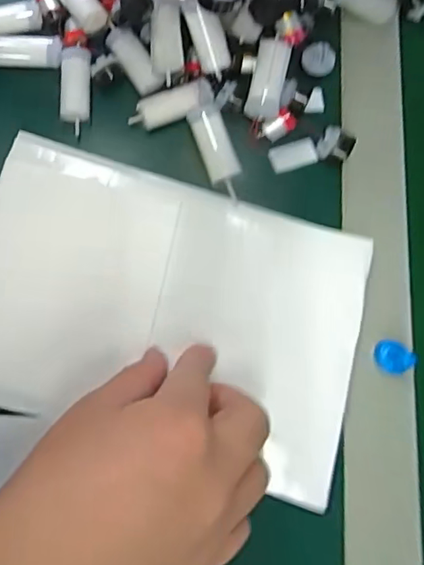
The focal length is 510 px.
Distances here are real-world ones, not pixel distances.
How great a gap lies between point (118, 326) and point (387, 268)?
0.170m

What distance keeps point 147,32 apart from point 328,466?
0.921 ft

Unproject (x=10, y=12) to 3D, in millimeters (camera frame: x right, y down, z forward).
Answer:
(-137, -185, 301)

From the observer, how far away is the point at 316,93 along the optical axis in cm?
35.1

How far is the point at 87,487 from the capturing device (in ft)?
0.737

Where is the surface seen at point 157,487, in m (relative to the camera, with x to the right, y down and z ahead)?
(-0.026, 0.077, 0.231)

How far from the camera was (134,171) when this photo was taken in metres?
0.326

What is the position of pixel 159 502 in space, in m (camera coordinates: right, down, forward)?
(-0.025, 0.082, 0.230)

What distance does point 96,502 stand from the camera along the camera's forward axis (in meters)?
0.222

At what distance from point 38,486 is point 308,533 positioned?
0.815 ft

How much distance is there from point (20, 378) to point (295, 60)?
26.9 centimetres

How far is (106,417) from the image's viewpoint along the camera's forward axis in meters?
0.245

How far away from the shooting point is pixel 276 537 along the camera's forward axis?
419 millimetres

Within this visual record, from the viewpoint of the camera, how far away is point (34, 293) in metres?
0.320

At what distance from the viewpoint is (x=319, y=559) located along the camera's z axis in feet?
1.350

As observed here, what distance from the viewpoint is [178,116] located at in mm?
323

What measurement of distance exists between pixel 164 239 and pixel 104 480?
5.88 inches
